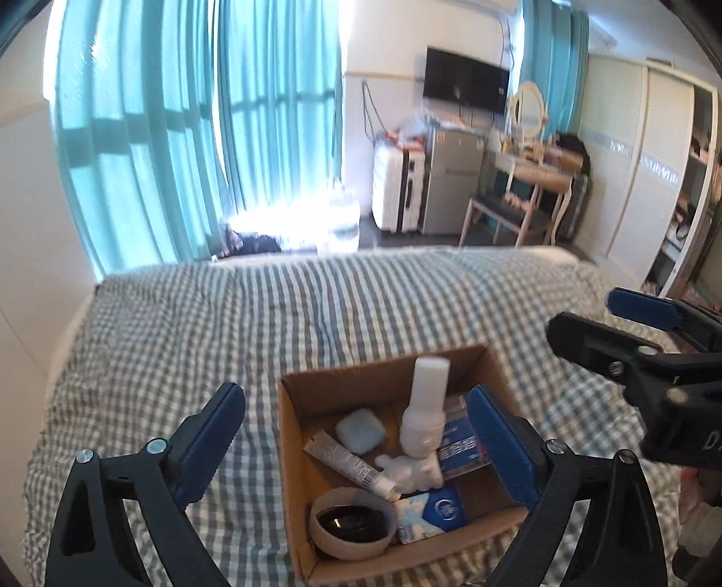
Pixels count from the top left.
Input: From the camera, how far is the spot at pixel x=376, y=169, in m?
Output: The camera is 1.973m from the spot at pixel x=376, y=169.
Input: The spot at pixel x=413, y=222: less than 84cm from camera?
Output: no
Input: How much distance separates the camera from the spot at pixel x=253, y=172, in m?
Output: 2.024m or so.
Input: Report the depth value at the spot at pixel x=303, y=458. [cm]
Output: Around 28.1cm.
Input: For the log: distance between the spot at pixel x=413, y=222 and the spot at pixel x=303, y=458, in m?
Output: About 1.908m, straight-line.
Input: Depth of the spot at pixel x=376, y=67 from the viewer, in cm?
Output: That's 162.2cm.
